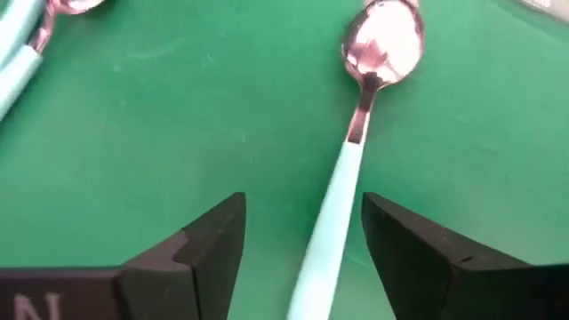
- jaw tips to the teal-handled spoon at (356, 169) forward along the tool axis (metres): 0.036
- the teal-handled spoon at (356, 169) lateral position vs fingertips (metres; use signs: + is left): -0.026
